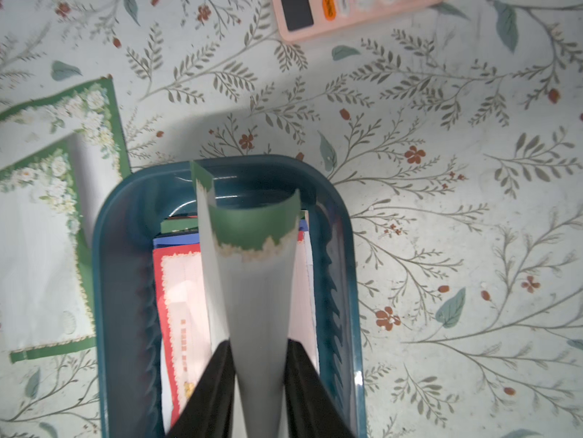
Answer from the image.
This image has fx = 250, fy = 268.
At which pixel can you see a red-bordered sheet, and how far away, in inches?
<180, 288>, 7.6 in

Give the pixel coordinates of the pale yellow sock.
No pale yellow sock in view

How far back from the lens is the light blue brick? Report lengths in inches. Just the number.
No light blue brick in view

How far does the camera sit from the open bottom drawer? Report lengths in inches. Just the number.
Open bottom drawer not found

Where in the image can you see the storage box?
<113, 265>

